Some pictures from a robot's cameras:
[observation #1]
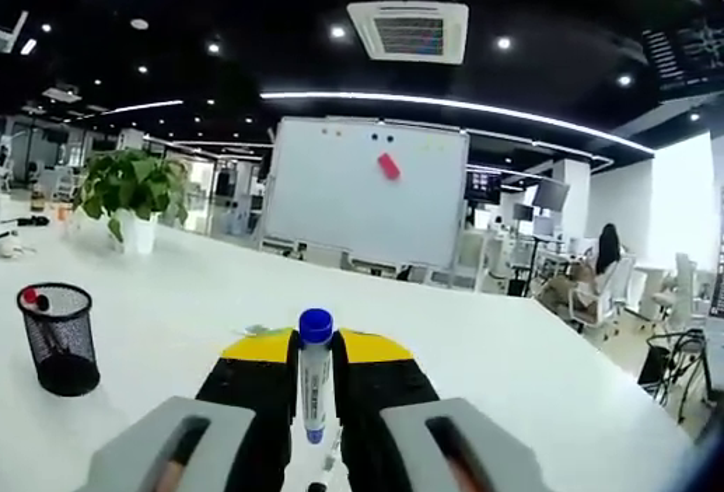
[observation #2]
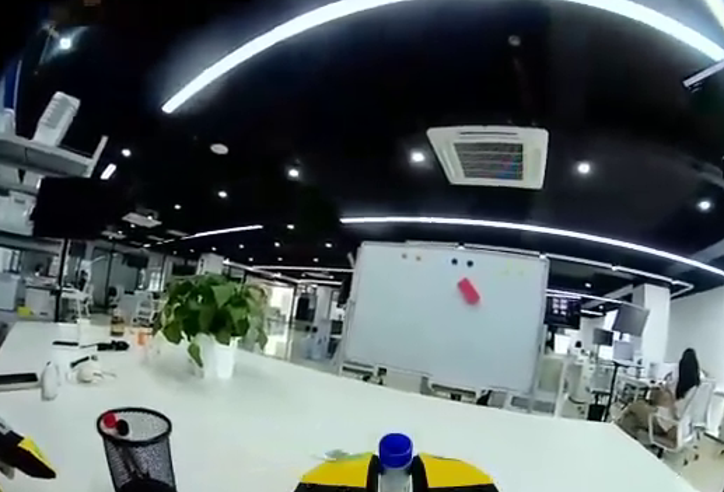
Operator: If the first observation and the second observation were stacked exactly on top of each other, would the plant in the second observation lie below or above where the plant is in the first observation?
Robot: below
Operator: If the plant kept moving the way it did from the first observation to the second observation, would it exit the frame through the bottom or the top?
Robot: the bottom
